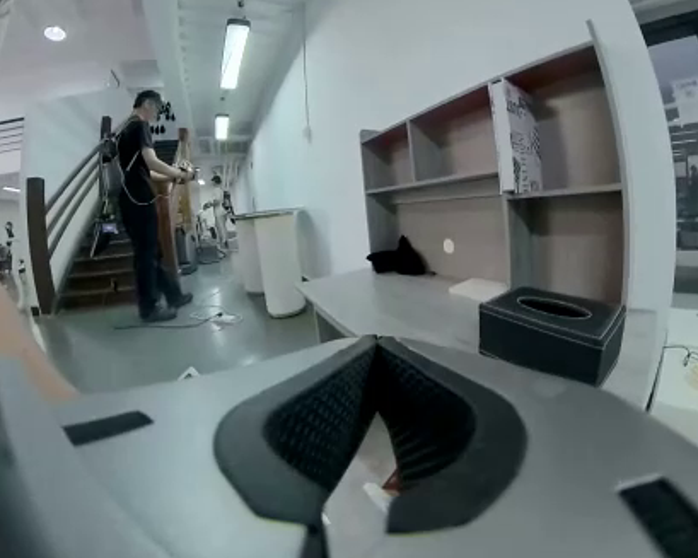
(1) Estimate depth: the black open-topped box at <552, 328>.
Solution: The z-distance from the camera to the black open-topped box at <552, 328> is 29.6 centimeters.
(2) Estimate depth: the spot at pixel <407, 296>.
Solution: The z-distance from the camera to the spot at pixel <407, 296> is 80.1 centimeters.
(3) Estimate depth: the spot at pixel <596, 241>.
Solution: The z-distance from the camera to the spot at pixel <596, 241> is 44.5 centimeters.
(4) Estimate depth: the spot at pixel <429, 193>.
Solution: The z-distance from the camera to the spot at pixel <429, 193> is 88.3 centimeters.
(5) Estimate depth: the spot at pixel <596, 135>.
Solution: The z-distance from the camera to the spot at pixel <596, 135> is 36.2 centimeters.
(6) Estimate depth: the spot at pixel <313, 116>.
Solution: The z-distance from the camera to the spot at pixel <313, 116> is 173.3 centimeters.
